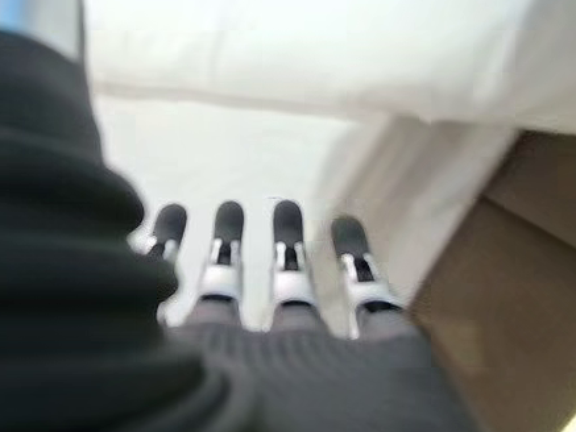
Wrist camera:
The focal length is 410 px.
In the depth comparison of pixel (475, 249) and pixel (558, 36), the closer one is pixel (558, 36).
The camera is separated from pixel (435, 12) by 32 centimeters.
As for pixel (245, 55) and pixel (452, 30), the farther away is pixel (245, 55).
